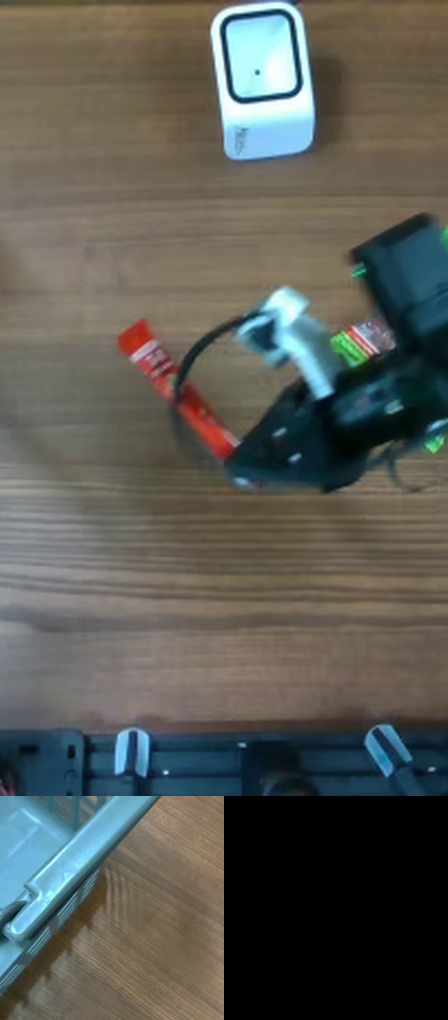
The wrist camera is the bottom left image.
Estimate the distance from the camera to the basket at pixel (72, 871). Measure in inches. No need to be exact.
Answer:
5
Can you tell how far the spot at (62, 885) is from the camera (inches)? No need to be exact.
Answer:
5
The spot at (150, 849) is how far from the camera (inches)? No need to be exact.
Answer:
18
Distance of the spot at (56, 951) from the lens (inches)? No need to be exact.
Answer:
16
